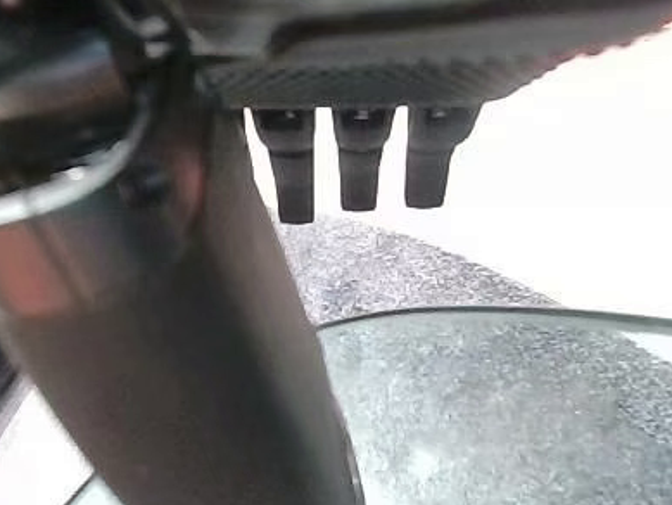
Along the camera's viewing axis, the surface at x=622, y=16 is 2.2 in out.
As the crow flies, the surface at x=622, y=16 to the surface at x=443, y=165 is 3.0 in.
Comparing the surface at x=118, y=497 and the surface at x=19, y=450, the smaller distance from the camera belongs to the surface at x=118, y=497.
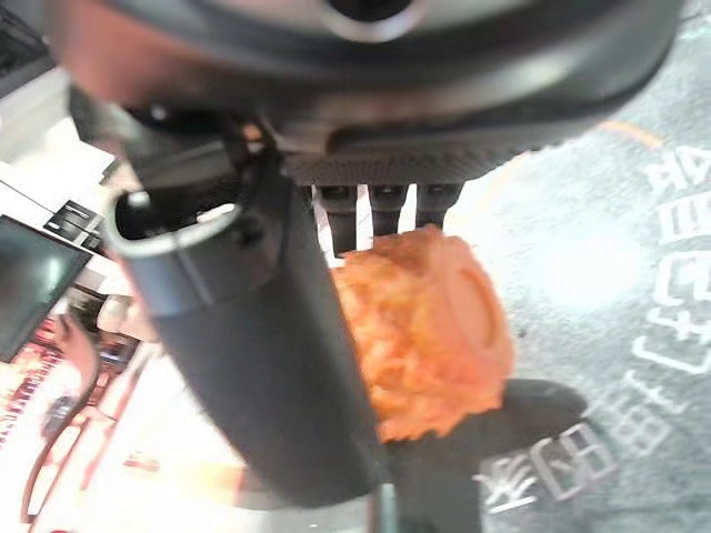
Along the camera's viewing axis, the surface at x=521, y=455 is 5.0 in out.
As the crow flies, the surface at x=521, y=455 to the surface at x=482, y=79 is 5.3 in.
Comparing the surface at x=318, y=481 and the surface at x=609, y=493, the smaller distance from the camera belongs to the surface at x=318, y=481.
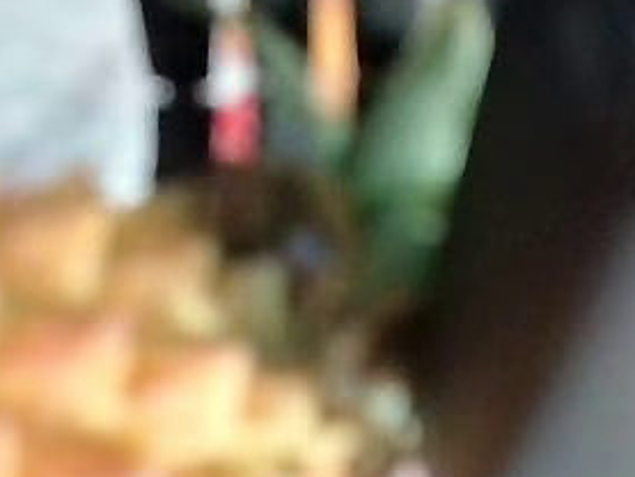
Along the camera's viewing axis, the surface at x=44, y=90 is 25.7 in out.
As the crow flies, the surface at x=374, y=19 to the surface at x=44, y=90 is 23.7 in.
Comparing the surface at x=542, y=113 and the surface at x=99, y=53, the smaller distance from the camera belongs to the surface at x=542, y=113.
